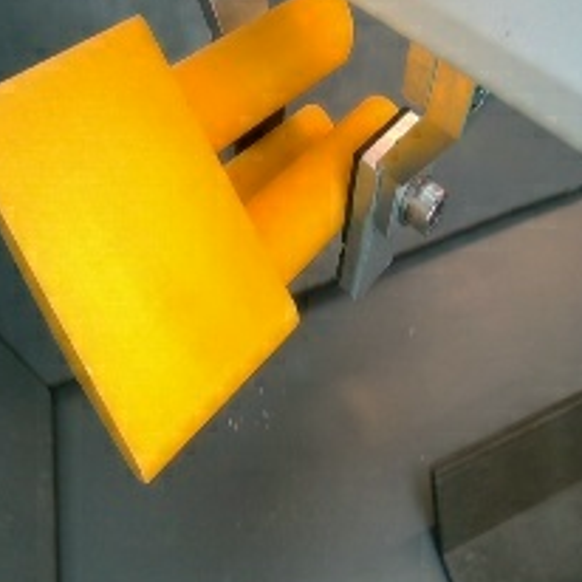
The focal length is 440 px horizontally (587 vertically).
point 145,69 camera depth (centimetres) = 10.2
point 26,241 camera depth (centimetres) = 8.6
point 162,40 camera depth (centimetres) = 27.3
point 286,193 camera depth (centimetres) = 12.1
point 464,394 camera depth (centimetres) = 29.2
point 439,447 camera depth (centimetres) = 27.6
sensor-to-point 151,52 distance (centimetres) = 10.3
